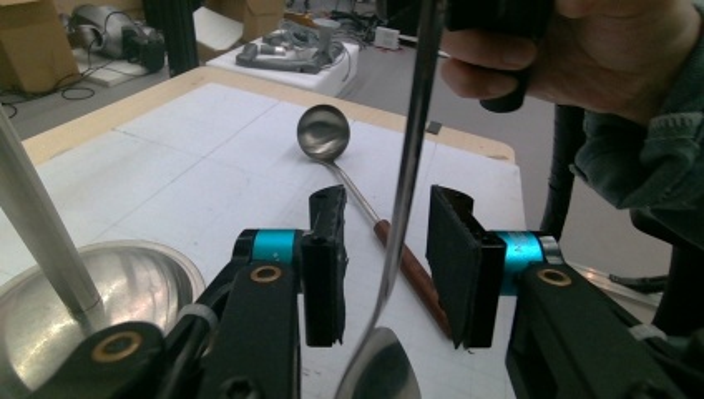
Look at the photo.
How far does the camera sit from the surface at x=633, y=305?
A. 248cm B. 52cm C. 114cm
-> C.
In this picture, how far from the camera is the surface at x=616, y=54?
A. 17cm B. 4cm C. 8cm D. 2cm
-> A.
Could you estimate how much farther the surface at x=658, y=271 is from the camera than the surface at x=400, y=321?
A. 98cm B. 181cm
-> A.
